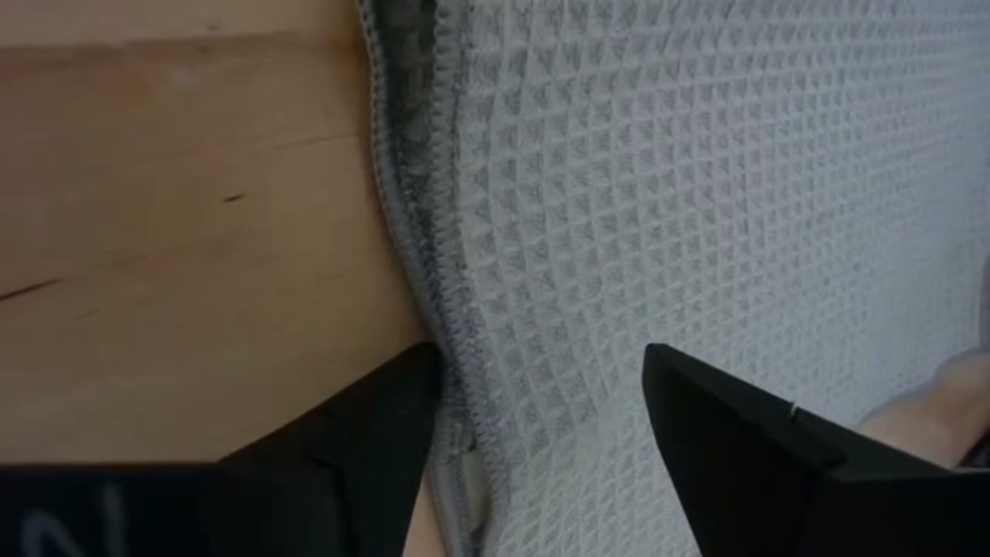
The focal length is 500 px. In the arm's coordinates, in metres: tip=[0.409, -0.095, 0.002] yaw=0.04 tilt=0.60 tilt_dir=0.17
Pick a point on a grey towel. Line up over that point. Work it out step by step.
Grey towel: pixel (682, 172)
Spot straight below the gripper: (532, 363)
Error right in the image: about 0.045 m
Error up in the image: about 0.041 m
Image right, in the arm's axes = (cos(yaw), sin(yaw)) = (cos(0.04), sin(0.04)) = (0.999, 0.040)
Image up, in the arm's axes = (-sin(yaw), cos(yaw)) = (-0.040, 0.999)
Move = error right * image right + error up * image up = 0.045 * (0.999, 0.040) + 0.041 * (-0.040, 0.999) = (0.043, 0.043) m
Goal = tip + move = (0.409, -0.095) + (0.043, 0.043) = (0.452, -0.052) m
Length of the move = sqrt(0.043^2 + 0.043^2) = 0.061 m
Already lined up (within 0.02 m)? 0.061 >= 0.02, so no
